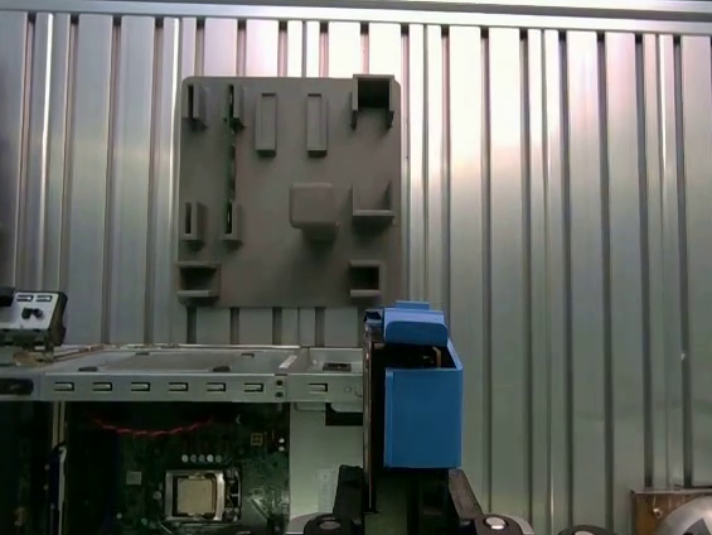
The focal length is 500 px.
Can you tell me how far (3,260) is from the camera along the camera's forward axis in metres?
0.466

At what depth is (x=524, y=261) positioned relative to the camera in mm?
477

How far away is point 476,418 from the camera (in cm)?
46.6

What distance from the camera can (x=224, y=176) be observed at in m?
0.467

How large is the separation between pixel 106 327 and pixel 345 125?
29.1 cm

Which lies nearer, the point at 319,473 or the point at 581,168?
the point at 319,473

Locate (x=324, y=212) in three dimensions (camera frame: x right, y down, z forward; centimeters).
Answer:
(-2.0, -3.6, 33.0)

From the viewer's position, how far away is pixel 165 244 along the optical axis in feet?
1.545

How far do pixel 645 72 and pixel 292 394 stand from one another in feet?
1.549

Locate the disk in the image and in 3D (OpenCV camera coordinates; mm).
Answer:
(420, 404), at (16, 34, 123)

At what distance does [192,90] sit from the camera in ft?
1.504

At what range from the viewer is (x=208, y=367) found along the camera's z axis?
0.322 metres

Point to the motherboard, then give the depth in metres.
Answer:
[185,480], 0.436 metres

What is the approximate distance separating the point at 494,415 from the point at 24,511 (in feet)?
1.402

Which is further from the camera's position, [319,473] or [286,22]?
[286,22]

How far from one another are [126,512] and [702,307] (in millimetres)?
575

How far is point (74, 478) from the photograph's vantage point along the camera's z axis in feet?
1.247

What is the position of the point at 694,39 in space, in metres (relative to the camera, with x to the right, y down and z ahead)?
(0.347, -0.233, 0.497)

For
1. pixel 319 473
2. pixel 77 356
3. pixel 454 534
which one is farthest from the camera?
pixel 77 356
